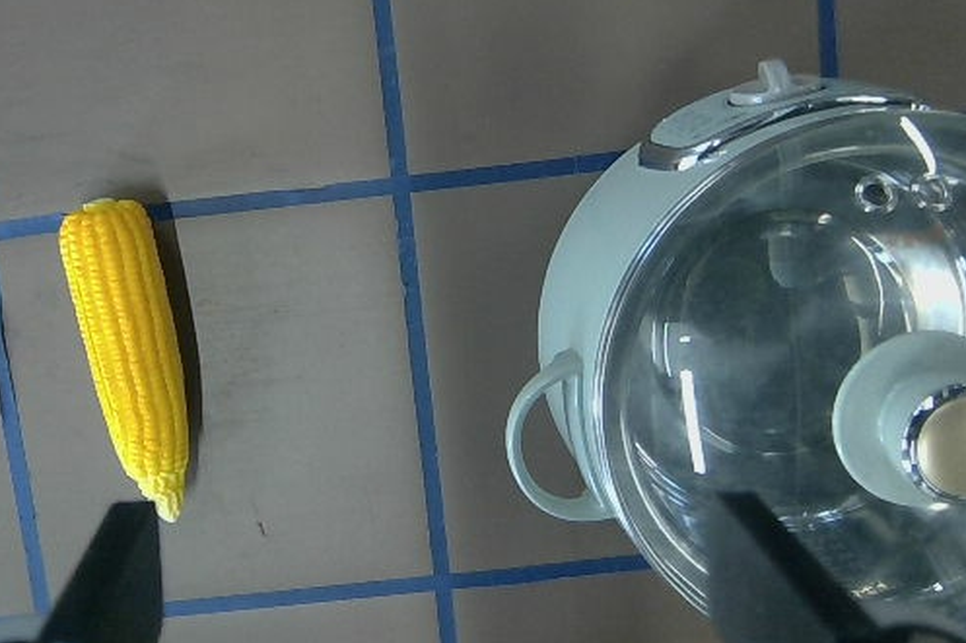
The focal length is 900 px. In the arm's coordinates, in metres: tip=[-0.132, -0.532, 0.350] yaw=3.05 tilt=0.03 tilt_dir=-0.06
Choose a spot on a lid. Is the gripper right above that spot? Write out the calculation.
Lid: at (786, 358)
Going straight down, the gripper lands at: (398, 231)
Error right in the image ≈ 0.191 m
Error up in the image ≈ -0.056 m
Image right, in the arm's axes = (cos(yaw), sin(yaw)) = (cos(3.05), sin(3.05)) = (-0.996, 0.091)
Image up, in the arm's axes = (-sin(yaw), cos(yaw)) = (-0.091, -0.996)
Move = error right × image right + error up × image up = 0.191 × (-0.996, 0.091) + (-0.056) × (-0.091, -0.996) = (-0.185, 0.073) m
Goal = tip + move = (-0.132, -0.532) + (-0.185, 0.073) = (-0.317, -0.459) m
Distance to move = √((-0.185)² + 0.073²) = 0.199 m
Lined up (within 0.02 m)? 0.199 ≥ 0.02, so no
